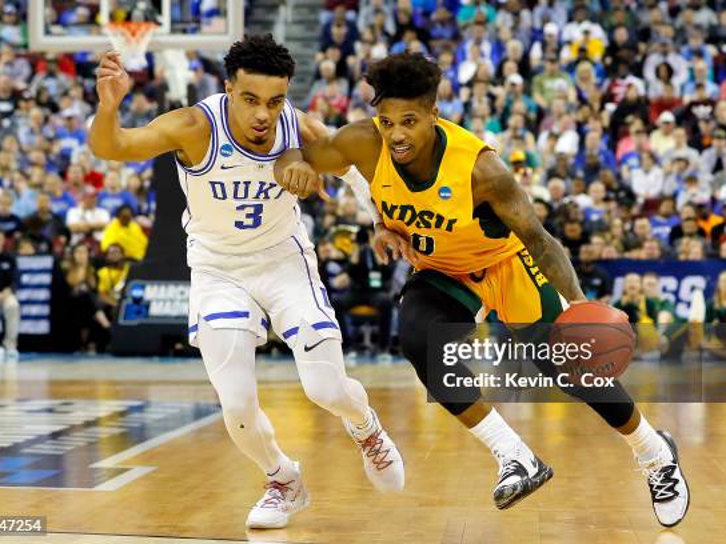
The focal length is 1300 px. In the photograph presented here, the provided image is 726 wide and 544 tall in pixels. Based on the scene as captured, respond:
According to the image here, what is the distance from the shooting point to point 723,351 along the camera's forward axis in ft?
42.0

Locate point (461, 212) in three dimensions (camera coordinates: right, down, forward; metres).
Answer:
(0.41, -0.25, 5.36)

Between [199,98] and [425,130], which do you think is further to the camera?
[199,98]

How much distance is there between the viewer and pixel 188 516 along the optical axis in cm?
576

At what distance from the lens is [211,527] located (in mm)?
5538

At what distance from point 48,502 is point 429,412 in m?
4.14

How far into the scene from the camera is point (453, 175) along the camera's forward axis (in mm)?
5323

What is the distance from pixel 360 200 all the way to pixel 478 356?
5208 millimetres

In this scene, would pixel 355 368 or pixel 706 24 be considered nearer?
pixel 355 368

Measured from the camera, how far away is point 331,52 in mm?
18372

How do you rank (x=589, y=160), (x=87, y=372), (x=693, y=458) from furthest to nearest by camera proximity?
(x=589, y=160)
(x=87, y=372)
(x=693, y=458)

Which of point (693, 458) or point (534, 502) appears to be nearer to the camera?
point (534, 502)

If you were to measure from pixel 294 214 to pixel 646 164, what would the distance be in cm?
1007

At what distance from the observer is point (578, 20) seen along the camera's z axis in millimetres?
18147

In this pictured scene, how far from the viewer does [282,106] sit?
5584 mm

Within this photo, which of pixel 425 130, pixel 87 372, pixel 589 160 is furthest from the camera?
pixel 589 160

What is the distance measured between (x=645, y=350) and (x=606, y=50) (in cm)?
646

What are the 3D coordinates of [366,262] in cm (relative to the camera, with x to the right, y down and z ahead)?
(4, -11, 1387)

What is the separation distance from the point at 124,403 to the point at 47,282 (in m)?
5.17

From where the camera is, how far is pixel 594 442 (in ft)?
27.2

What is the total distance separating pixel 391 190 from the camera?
5423mm

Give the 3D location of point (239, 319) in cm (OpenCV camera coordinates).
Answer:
(-53, 20, 555)

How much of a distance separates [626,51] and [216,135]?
12.8 meters
